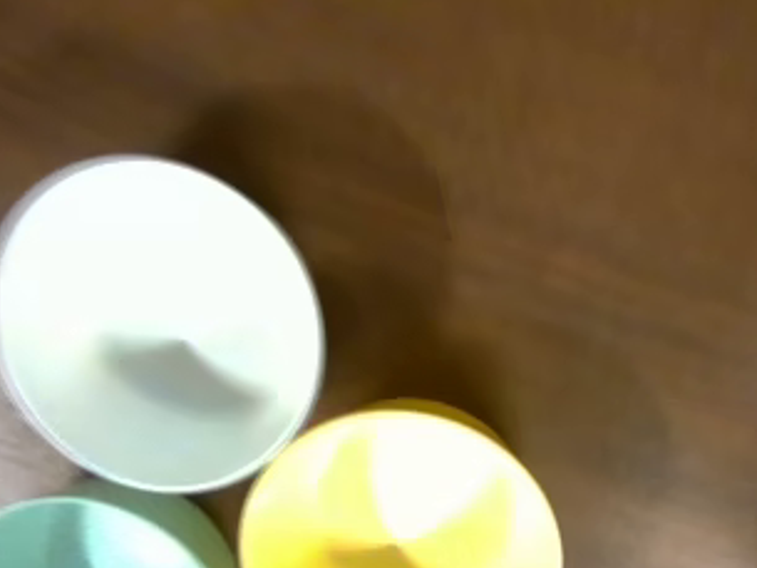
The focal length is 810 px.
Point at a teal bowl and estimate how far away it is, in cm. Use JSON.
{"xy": [103, 556], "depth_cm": 36.1}
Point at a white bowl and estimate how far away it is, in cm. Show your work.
Position in the image: (152, 311)
Edges: (155, 159), (155, 489)
Size in pixels = 489 - 159 = 330 px
Real size: about 12.2 cm
Distance from the camera = focal length * real size / size in pixels = 810 * 12.2 / 330 = 29.9 cm
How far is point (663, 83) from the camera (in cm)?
28.6
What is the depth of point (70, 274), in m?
0.315
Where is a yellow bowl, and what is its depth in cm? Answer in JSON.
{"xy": [400, 551], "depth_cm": 34.7}
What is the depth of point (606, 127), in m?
0.292
